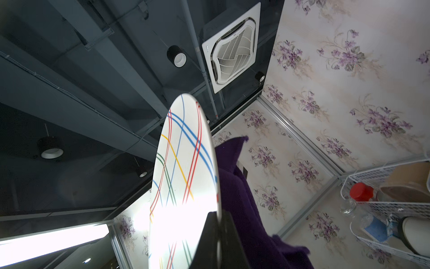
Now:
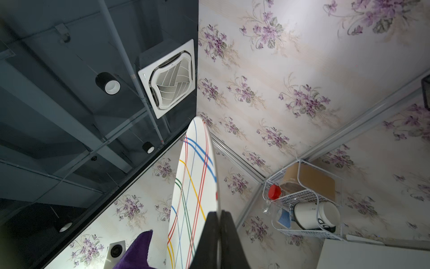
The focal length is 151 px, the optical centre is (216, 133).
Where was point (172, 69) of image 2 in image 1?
[234, 40]
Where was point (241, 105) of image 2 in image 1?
[335, 75]
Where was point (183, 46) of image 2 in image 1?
[248, 12]
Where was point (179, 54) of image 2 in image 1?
[243, 22]
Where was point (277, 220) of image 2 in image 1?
[362, 227]
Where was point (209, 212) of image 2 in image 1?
on the gripper
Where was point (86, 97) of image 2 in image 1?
[158, 70]
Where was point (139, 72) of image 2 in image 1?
[203, 44]
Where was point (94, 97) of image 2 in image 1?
[164, 70]
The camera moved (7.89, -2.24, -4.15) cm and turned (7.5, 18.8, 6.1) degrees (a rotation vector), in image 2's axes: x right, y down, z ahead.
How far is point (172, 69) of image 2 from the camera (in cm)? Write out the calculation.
Match in image 1: (234, 40)
Lens distortion: small, but non-square pixels can throw off triangulation
Depth by eye ≈ 215.4 cm
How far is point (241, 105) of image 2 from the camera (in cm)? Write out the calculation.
Match in image 1: (335, 75)
Lens distortion: small
Corrected for the turn = (335, 75) rotated by (-7.5, -18.8, -6.1) degrees = (262, 97)
Disparity in x = 262 − 241 = 21 px
Pixels from centre = 262 − 216 = 46 px
Depth = (focal length × move right − pixels from centre × move ahead) ÷ disparity = (151 × 7.89 − 46 × (-4.15)) ÷ 21 = (1191.39 − (-190.9)) ÷ 21 = 1382.29 ÷ 21 = 65.8 cm
